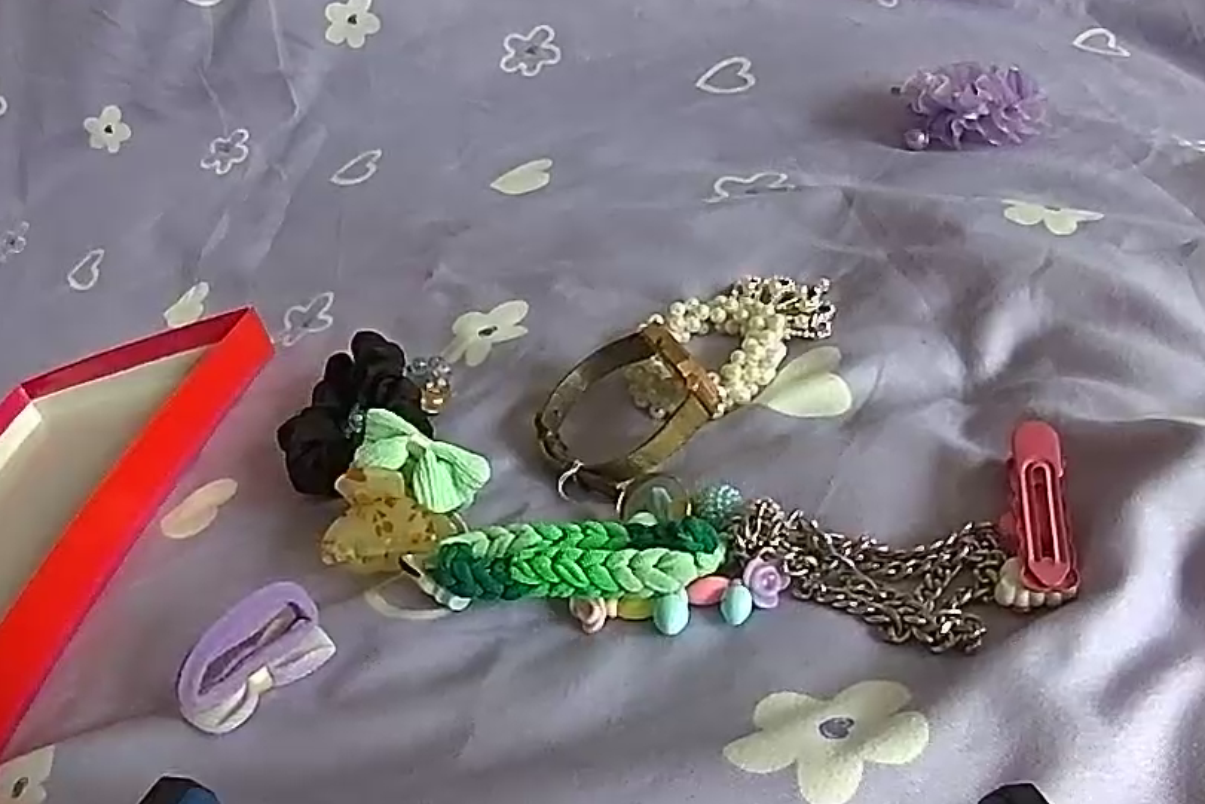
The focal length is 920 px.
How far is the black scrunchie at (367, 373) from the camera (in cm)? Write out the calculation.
True size ≈ 5.7 cm
Opposite edges: (283, 454), (405, 375)
Apparent size = √((405 − 283)² + (454 − 375)²) = 145 px
Depth = focal length × true size / apparent size = 920 × 5.7 / 145 = 36.2 cm
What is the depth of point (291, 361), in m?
0.45
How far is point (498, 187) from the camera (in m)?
0.49
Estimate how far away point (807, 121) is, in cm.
46.1
